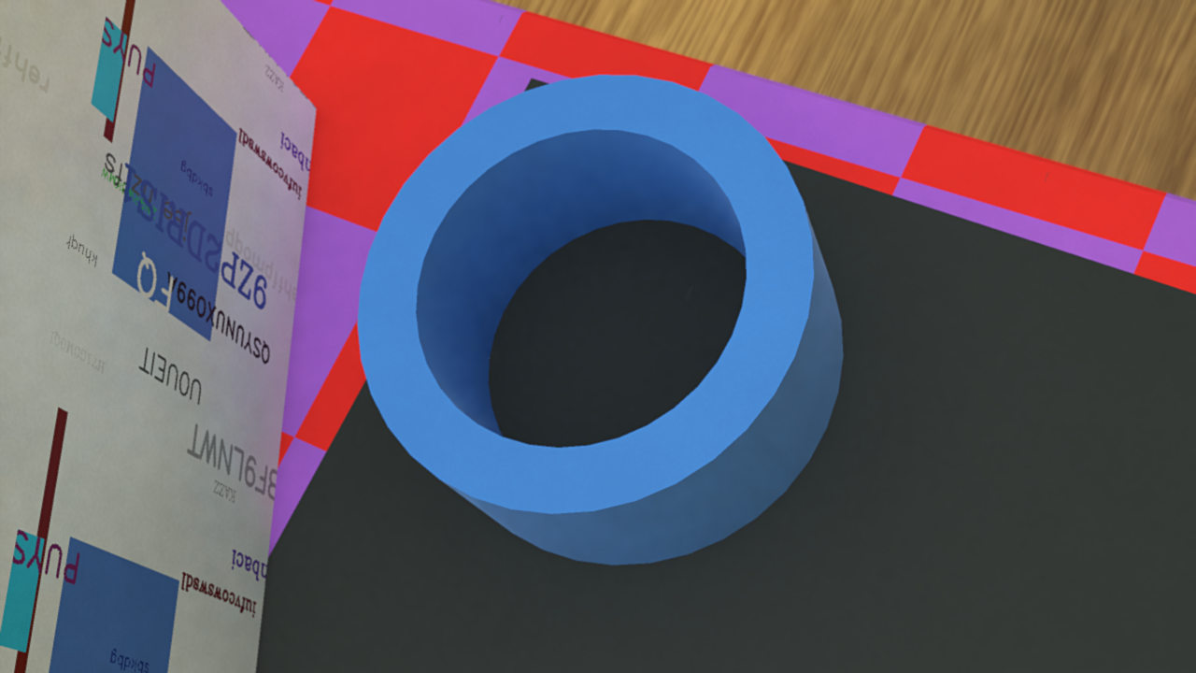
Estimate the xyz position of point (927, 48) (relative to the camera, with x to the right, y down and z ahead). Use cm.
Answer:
(28.6, -25.1, 129.0)

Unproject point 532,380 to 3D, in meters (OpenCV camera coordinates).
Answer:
(-0.017, 0.011, 0.375)

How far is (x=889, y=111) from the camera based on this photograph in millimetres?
1277

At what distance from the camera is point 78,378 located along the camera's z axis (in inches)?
12.04

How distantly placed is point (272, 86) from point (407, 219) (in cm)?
8.0

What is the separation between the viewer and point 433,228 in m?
0.342

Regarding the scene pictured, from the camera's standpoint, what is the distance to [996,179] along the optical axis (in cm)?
36.0

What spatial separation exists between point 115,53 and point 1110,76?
1.061 metres

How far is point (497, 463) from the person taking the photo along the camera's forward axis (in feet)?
1.037

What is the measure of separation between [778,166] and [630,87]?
0.138ft

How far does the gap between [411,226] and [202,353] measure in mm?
60

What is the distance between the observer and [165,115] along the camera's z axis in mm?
347

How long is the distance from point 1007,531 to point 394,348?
0.142 m

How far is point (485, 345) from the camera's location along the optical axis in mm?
378

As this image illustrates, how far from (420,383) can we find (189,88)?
96mm

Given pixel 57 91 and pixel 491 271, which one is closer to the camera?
pixel 57 91

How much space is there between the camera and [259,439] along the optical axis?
1.238 feet

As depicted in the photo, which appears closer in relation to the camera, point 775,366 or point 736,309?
point 775,366

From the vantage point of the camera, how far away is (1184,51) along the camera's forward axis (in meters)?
1.222

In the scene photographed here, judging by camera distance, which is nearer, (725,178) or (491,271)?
(725,178)

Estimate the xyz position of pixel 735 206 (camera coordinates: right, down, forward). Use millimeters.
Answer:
(30, -28, 323)
